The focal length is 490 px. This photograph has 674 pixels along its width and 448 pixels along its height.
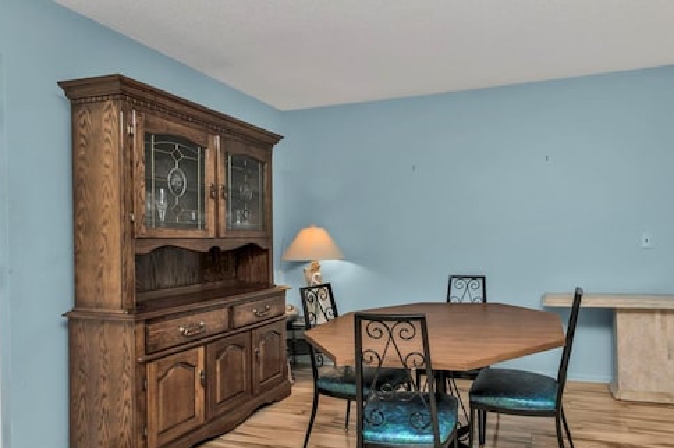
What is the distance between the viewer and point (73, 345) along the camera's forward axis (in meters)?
2.56

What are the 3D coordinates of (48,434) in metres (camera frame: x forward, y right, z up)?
(2.49, -1.42, -1.05)

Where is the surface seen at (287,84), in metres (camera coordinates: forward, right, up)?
(4.05, -0.39, 1.11)

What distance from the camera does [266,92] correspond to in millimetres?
4291

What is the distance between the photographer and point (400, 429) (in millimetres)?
1897

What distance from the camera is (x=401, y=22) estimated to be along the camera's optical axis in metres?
2.89

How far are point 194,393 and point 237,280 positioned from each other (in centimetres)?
118

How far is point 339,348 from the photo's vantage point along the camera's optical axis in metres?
2.04

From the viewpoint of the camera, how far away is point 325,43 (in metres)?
3.22

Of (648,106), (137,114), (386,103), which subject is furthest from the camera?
(386,103)

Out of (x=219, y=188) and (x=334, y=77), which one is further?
(x=334, y=77)

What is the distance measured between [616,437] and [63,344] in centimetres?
309

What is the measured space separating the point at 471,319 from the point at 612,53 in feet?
7.13

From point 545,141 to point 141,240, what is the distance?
3.13 metres

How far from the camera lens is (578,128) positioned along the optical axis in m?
3.88

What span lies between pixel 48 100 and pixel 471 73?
2.77 meters

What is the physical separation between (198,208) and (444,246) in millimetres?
2204

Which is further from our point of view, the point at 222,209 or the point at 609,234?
the point at 609,234

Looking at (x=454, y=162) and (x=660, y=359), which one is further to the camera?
(x=454, y=162)

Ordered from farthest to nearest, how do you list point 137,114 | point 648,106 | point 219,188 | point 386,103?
point 386,103
point 648,106
point 219,188
point 137,114

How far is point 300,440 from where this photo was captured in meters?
2.87

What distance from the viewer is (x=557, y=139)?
394 centimetres

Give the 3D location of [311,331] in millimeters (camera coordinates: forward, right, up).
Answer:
(2371, -122, -522)
